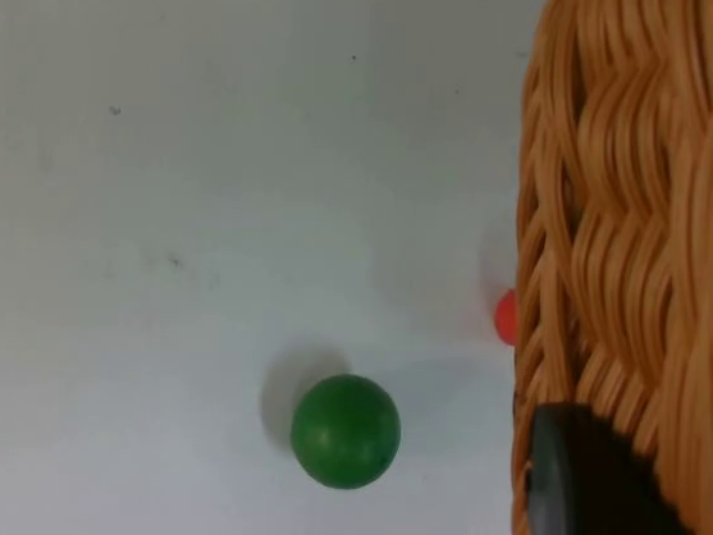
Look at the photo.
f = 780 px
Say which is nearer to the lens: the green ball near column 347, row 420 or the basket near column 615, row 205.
the basket
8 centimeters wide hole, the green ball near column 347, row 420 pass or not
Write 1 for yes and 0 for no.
1
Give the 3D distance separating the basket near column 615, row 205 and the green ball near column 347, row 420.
around 20.7 centimeters
